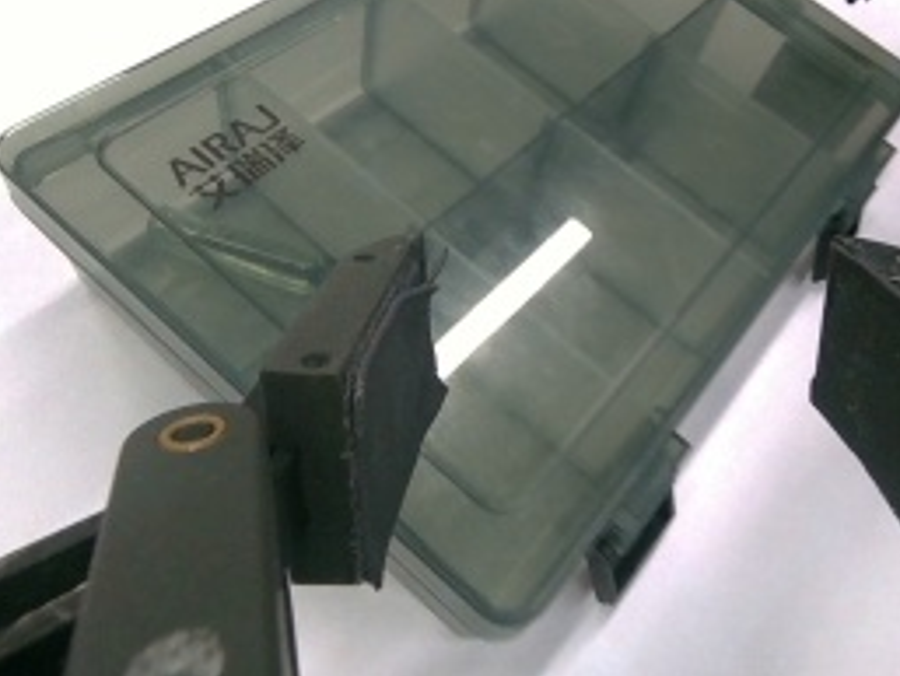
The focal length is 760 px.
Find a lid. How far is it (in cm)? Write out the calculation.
Location: (548, 89)
Edges: (261, 7), (712, 368)
Size in the image = sqrt((712 - 261)^2 + (368 - 7)^2) = 578 px
True size ≈ 13.6 cm
Distance from the camera = focal length * true size / size in the image = 760 * 13.6 / 578 = 17.9 cm
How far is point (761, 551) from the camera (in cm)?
18.6
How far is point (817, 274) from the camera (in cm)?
23.3
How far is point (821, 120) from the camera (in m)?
0.207
